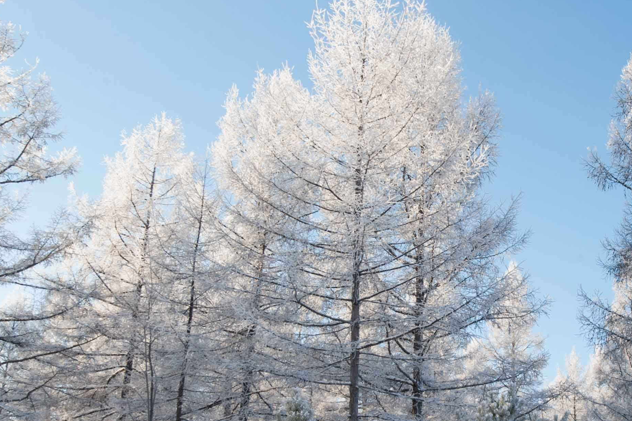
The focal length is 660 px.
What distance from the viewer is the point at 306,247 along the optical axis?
11.9 m

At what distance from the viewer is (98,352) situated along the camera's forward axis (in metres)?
18.8

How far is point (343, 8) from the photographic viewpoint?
12.9 meters

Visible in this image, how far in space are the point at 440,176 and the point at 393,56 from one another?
238 cm

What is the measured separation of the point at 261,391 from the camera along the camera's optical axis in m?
16.5

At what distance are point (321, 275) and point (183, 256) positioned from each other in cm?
620

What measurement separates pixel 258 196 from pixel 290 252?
1282mm

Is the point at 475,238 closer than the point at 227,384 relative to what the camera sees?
Yes

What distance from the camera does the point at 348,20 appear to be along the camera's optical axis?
1284cm

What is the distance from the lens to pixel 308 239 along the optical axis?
11992 mm

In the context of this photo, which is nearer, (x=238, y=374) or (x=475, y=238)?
(x=475, y=238)

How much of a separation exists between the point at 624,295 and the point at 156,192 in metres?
13.8

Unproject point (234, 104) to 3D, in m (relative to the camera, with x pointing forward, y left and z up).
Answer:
(21.38, 2.31, 3.13)

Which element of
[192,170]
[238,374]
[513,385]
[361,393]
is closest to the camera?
[513,385]

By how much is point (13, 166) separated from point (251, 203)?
15.8ft

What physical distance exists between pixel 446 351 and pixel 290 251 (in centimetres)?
460

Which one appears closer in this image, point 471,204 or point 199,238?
point 471,204

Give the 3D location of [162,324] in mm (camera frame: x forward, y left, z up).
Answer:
(16682, 3548, -2792)

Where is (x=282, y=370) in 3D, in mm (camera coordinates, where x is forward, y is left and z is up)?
(11820, 537, -2849)

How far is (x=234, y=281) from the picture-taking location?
14.7 meters

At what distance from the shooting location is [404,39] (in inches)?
512

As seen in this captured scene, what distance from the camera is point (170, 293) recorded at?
19003mm

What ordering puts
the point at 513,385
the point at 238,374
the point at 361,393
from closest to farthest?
1. the point at 513,385
2. the point at 361,393
3. the point at 238,374
